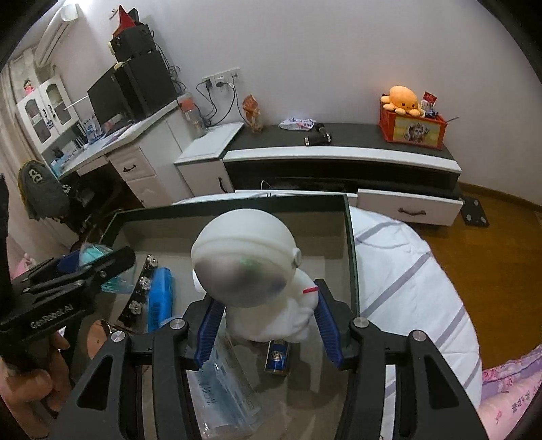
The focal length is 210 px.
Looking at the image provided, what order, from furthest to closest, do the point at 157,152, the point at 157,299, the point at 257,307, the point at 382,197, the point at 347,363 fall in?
the point at 157,152 > the point at 382,197 > the point at 157,299 > the point at 257,307 > the point at 347,363

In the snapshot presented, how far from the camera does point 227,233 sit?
8.0 centimetres

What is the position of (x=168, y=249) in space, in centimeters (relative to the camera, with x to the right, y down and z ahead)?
(-12.1, 2.2, 23.6)

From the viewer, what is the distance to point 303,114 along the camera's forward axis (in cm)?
102.7

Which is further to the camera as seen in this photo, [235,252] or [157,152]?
[157,152]

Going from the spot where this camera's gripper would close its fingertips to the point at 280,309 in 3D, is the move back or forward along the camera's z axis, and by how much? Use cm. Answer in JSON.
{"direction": "back", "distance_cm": 3.6}

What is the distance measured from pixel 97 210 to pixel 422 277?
6.781ft

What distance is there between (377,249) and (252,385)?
16.1 cm

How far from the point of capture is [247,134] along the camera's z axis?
108.0 cm

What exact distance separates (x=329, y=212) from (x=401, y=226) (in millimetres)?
98

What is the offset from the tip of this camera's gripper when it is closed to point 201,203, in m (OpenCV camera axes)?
(-0.065, -0.064, 0.065)

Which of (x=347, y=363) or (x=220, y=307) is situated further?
(x=220, y=307)

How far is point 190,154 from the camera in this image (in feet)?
3.397

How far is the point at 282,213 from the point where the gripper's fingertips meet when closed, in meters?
0.078

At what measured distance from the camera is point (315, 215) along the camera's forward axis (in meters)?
0.177

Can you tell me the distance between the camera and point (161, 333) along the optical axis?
0.067 m

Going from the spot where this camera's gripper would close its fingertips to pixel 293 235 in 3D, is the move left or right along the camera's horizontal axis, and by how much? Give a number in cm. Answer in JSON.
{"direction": "right", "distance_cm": 2.4}

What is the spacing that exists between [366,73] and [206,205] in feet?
3.567

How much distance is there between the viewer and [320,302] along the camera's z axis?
3.72 inches

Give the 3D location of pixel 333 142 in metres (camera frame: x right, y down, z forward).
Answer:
(0.305, -0.412, 0.867)

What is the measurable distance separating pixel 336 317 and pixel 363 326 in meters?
0.013

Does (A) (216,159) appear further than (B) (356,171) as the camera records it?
Yes

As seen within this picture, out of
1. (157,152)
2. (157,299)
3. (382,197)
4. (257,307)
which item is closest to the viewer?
(257,307)

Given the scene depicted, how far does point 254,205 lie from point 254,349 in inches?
4.85

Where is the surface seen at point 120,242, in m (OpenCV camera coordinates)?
(-0.198, 0.015, 0.231)

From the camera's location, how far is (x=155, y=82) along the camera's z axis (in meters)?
0.805

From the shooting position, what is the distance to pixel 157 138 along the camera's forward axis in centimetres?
88.6
